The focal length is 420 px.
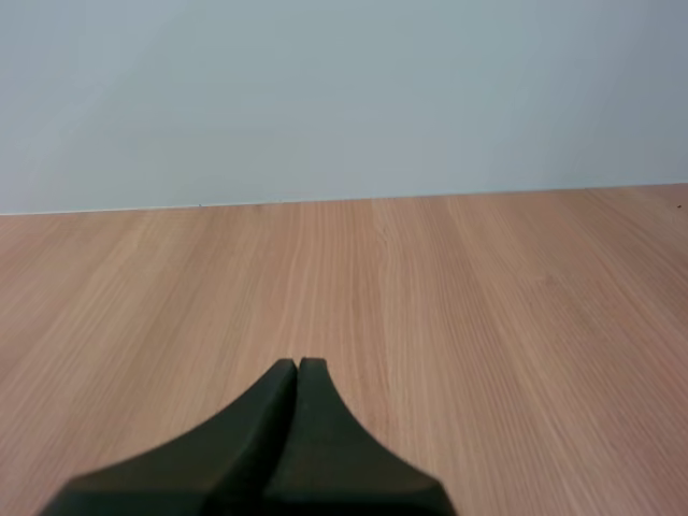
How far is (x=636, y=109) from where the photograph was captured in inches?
16.70

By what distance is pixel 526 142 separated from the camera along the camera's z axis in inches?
17.54

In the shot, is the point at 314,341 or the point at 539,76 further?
the point at 539,76

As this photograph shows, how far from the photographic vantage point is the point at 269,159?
1.494 feet

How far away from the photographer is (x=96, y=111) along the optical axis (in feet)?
1.386

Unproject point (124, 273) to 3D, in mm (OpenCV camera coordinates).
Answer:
(-207, 11, 386)

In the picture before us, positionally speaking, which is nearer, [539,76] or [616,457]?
[616,457]

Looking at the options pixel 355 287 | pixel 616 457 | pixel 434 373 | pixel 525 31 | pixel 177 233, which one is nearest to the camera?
pixel 616 457

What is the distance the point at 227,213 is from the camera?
473 mm

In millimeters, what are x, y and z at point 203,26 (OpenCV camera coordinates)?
(-131, -216, 378)

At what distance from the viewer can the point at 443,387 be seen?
0.265 m

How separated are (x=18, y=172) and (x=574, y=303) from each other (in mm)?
579

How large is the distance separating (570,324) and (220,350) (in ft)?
0.839

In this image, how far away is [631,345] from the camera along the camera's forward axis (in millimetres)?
284

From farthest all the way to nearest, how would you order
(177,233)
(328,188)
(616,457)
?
(328,188), (177,233), (616,457)

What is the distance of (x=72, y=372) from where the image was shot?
290 mm

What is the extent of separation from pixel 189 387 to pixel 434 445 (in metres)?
0.161

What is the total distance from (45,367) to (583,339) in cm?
38.3

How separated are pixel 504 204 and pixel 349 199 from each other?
172 mm

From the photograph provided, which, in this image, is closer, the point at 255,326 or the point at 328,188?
the point at 255,326

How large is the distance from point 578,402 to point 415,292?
13.8 centimetres

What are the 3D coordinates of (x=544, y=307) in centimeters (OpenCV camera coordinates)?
(15.2, 3.5, 31.9)

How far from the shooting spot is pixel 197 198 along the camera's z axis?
0.483 meters
